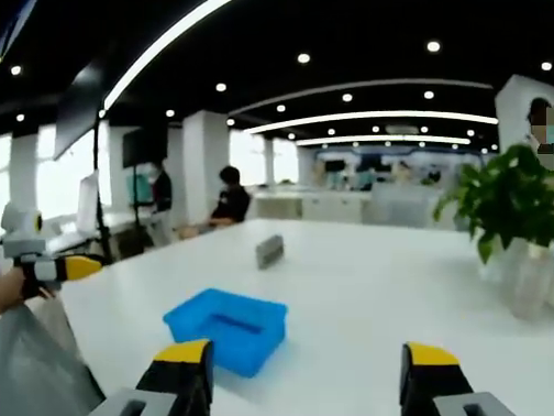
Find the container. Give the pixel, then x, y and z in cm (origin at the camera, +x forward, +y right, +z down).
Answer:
(229, 327), at (35.5, -8.7, 20.0)

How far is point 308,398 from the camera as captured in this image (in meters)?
0.20

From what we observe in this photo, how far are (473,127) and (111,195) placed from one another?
7.44 metres

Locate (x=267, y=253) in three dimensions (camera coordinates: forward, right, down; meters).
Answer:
(0.635, -0.027, 0.126)

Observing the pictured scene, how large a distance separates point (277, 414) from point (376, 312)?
26.6 centimetres

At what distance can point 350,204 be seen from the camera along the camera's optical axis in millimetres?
2632

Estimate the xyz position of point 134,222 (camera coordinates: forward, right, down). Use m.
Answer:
(1.820, -1.291, 0.101)

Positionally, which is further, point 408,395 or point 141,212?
point 141,212

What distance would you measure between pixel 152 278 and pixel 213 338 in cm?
35.9

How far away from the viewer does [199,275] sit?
1.962ft

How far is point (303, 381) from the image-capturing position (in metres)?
0.23

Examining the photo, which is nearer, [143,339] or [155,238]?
[143,339]

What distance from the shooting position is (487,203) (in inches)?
13.04

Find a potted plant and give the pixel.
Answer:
(510,207)

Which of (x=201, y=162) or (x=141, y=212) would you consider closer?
(x=141, y=212)

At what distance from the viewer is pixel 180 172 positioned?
4487 mm

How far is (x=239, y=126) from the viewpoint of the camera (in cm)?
537.8

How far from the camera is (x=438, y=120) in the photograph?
4.07 m

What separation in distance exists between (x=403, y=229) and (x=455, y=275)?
54.0 cm
